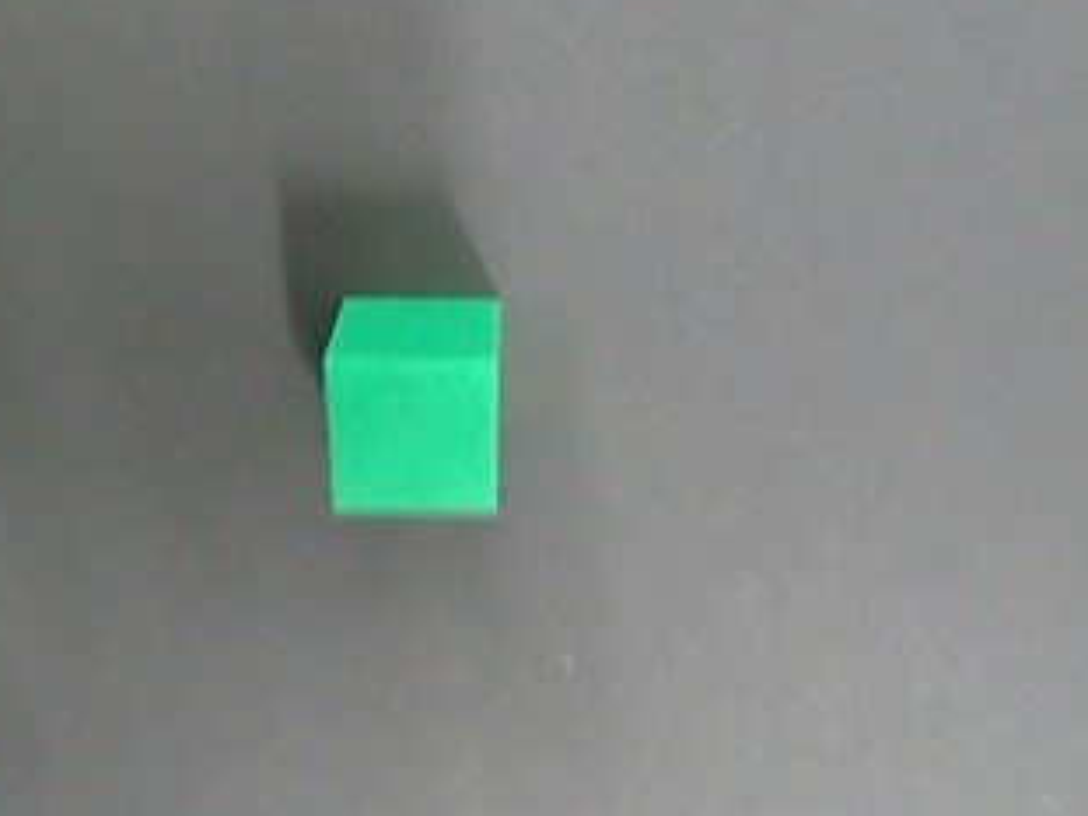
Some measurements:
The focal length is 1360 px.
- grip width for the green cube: 3 centimeters.
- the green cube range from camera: 28 centimeters.
